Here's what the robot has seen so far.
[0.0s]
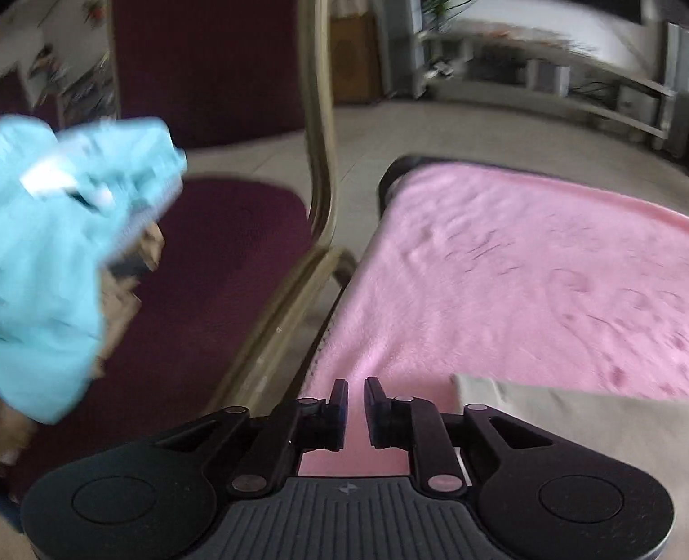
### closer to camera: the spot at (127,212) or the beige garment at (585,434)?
beige garment at (585,434)

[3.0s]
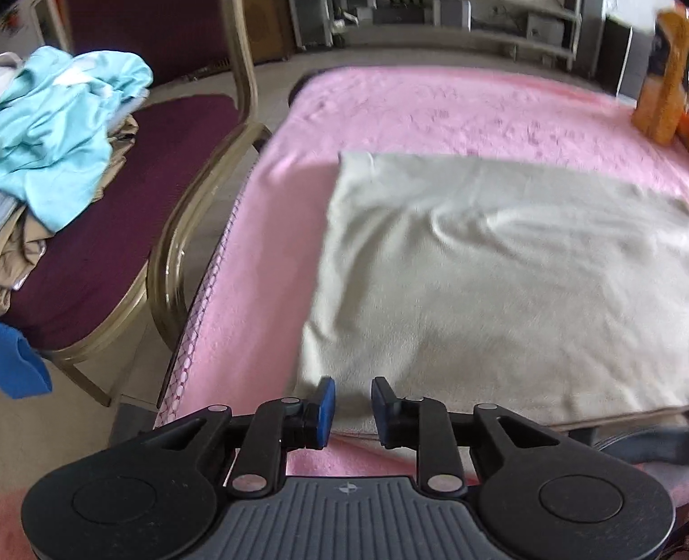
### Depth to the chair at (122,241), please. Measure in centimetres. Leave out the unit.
21.3

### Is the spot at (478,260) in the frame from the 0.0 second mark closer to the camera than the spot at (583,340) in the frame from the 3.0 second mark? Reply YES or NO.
NO

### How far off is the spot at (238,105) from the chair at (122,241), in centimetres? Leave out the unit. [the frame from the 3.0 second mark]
28.9

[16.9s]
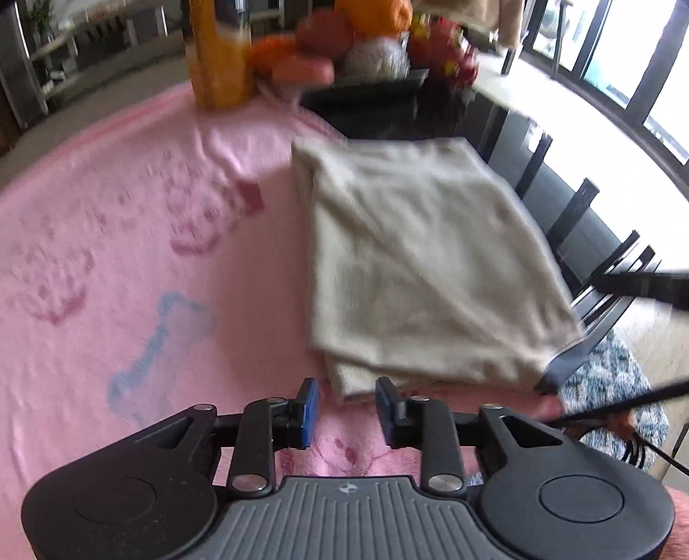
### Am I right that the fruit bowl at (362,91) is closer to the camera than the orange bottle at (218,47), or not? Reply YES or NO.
NO

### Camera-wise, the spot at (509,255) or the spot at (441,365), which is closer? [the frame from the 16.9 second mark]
spot at (441,365)

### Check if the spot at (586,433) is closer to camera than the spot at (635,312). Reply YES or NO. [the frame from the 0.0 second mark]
YES

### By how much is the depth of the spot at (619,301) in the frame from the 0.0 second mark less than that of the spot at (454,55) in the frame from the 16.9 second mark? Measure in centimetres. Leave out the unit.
20.8

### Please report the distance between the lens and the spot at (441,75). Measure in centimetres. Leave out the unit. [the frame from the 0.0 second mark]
176.0

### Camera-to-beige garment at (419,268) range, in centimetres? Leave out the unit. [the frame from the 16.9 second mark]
23.4

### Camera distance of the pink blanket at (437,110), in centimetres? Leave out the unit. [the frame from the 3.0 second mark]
36.8

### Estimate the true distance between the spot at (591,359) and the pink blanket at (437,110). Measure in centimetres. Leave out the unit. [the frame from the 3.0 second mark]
33.7

